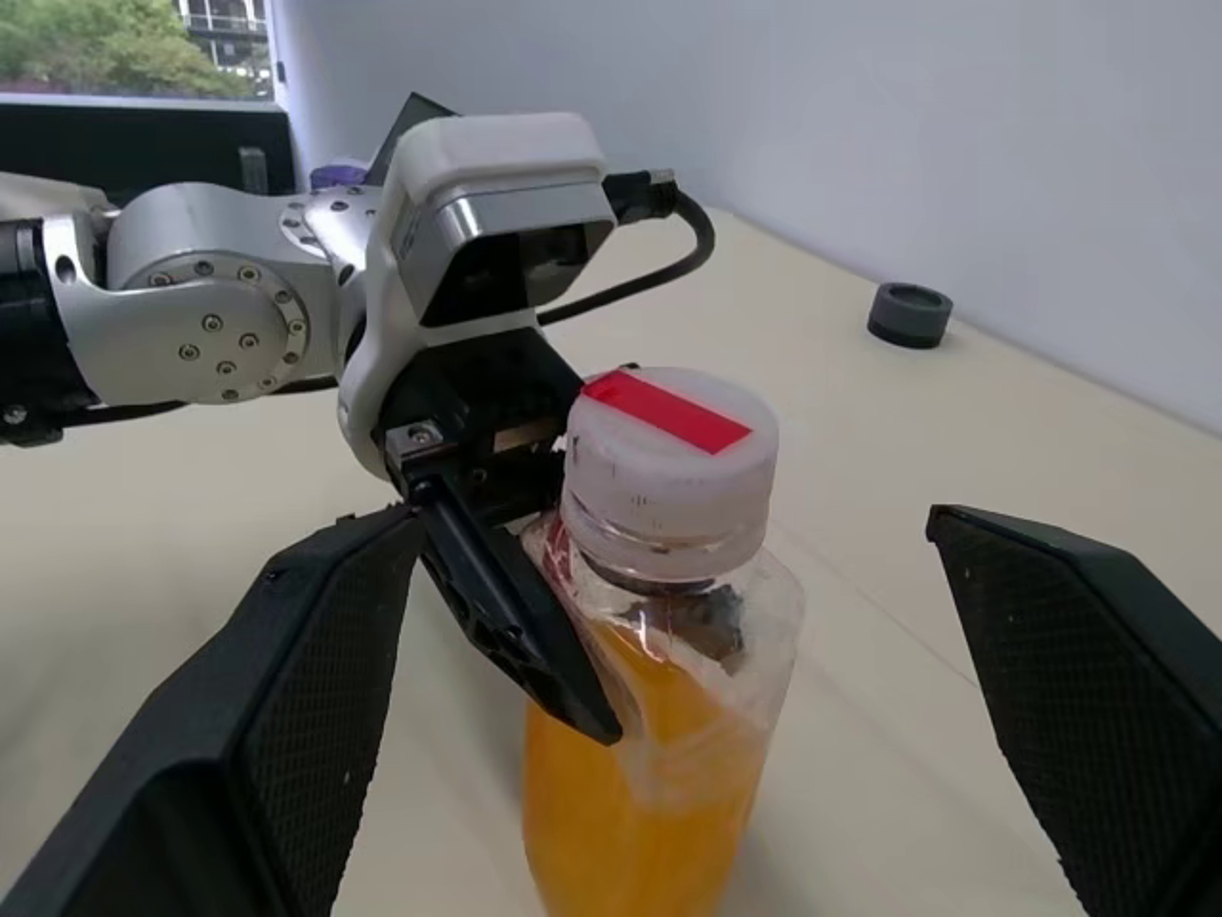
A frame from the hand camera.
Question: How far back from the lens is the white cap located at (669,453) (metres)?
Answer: 0.136 metres, roughly.

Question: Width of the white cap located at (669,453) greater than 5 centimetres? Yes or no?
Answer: no

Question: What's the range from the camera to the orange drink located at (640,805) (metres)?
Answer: I'd estimate 0.167 metres.

